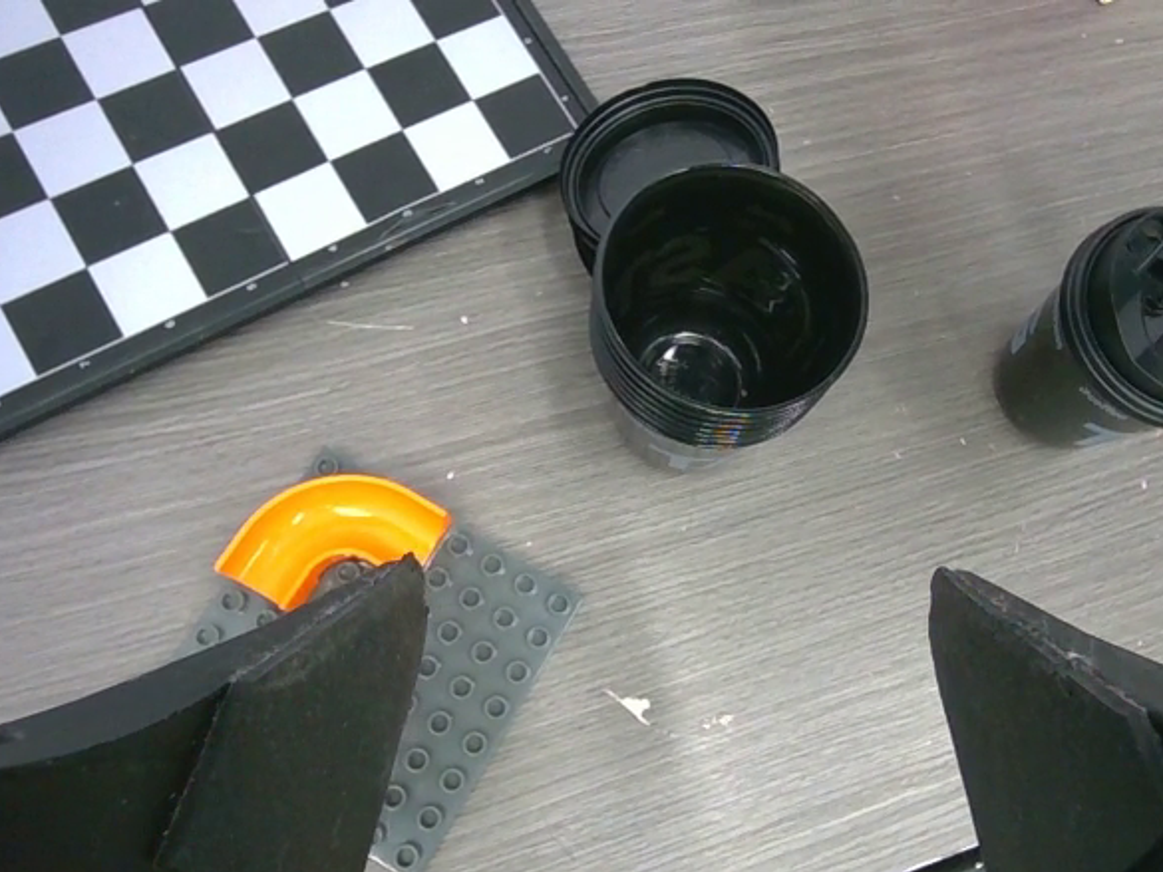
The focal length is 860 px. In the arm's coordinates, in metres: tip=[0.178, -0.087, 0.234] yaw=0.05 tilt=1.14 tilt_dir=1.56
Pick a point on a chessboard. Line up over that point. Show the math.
Chessboard: pixel (136, 163)
Going straight down, the gripper lands at: (607, 663)
Gap right in the picture ≈ -0.210 m
Gap up in the picture ≈ 0.205 m
Picture right, in the arm's axes = (cos(yaw), sin(yaw)) = (cos(0.05), sin(0.05)) = (0.999, 0.050)
Picture up, in the arm's axes = (-sin(yaw), cos(yaw)) = (-0.050, 0.999)
Move = gap right × picture right + gap up × picture up = -0.210 × (0.999, 0.050) + 0.205 × (-0.050, 0.999) = (-0.220, 0.194) m
Goal = tip + move = (0.178, -0.087) + (-0.220, 0.194) = (-0.042, 0.107) m
Length of the move = √((-0.220)² + 0.194²) = 0.293 m
Already lined up (within 0.02 m)? 0.293 ≥ 0.02, so no
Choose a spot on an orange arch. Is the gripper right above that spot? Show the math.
Orange arch: pixel (346, 517)
Going straight down, the gripper lands at: (607, 663)
Gap right in the picture ≈ -0.106 m
Gap up in the picture ≈ 0.052 m
Picture right, in the arm's axes = (cos(yaw), sin(yaw)) = (cos(0.05), sin(0.05)) = (0.999, 0.050)
Picture up, in the arm's axes = (-sin(yaw), cos(yaw)) = (-0.050, 0.999)
Move = gap right × picture right + gap up × picture up = -0.106 × (0.999, 0.050) + 0.052 × (-0.050, 0.999) = (-0.108, 0.047) m
Goal = tip + move = (0.178, -0.087) + (-0.108, 0.047) = (0.070, -0.040) m
Length of the move = √((-0.108)² + 0.047²) = 0.118 m
Lined up (within 0.02 m)? 0.118 ≥ 0.02, so no
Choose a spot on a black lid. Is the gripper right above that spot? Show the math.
Black lid: pixel (674, 124)
Going straight down, the gripper lands at: (607, 663)
Gap right in the picture ≈ 0.020 m
Gap up in the picture ≈ 0.230 m
Picture right, in the arm's axes = (cos(yaw), sin(yaw)) = (cos(0.05), sin(0.05)) = (0.999, 0.050)
Picture up, in the arm's axes = (-sin(yaw), cos(yaw)) = (-0.050, 0.999)
Move = gap right × picture right + gap up × picture up = 0.020 × (0.999, 0.050) + 0.230 × (-0.050, 0.999) = (0.008, 0.231) m
Goal = tip + move = (0.178, -0.087) + (0.008, 0.231) = (0.186, 0.144) m
Length of the move = √(0.008² + 0.231²) = 0.231 m
Lined up (within 0.02 m)? 0.231 ≥ 0.02, so no
